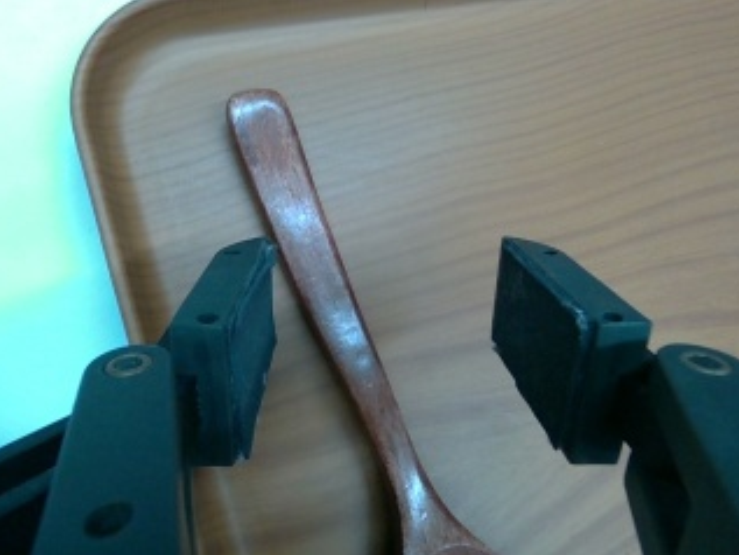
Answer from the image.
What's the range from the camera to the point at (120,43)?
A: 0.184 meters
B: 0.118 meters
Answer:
B: 0.118 meters
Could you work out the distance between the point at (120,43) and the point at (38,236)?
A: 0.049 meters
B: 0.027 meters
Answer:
A: 0.049 meters
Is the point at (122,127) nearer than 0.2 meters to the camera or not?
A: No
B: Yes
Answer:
B: Yes
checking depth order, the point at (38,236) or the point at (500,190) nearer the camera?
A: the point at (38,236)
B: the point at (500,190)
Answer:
A: the point at (38,236)
